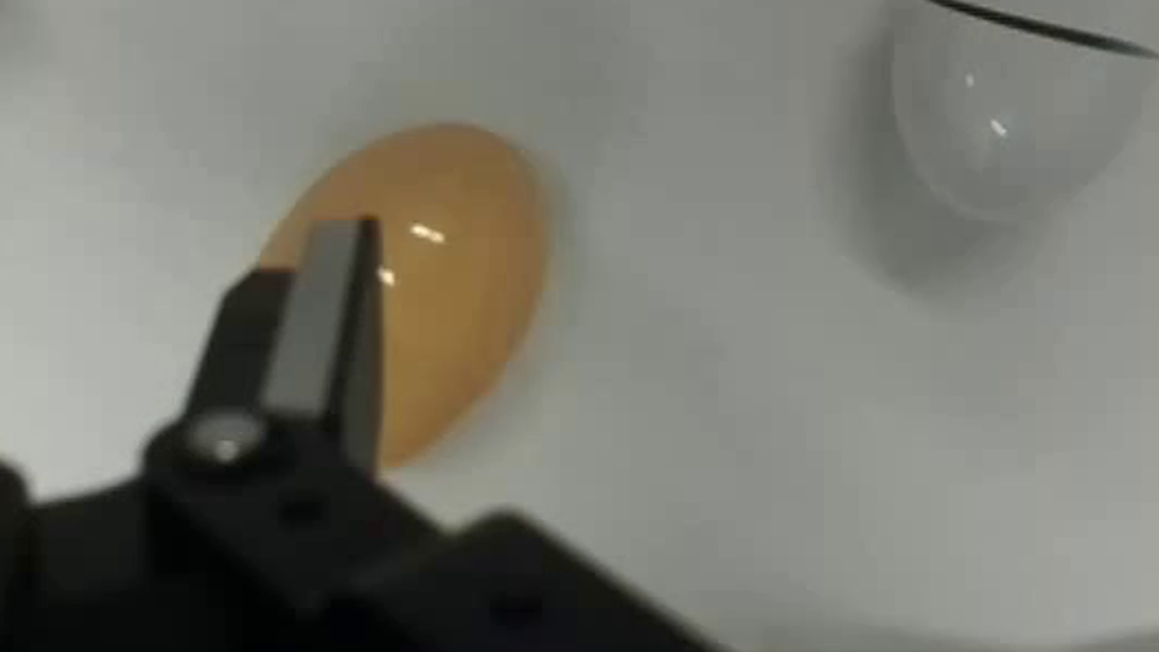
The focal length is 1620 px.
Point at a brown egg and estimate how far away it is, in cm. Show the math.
Pixel: (443, 181)
Edges: (357, 150), (494, 379)
Apparent span = sqrt((494 - 357)**2 + (379 - 150)**2) = 267 px
Physical span ~ 4.4 cm
Distance = focal length * physical span / apparent span = 1620 * 4.4 / 267 = 26.7 cm
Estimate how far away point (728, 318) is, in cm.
29.4
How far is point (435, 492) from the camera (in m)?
0.303
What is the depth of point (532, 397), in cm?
29.8
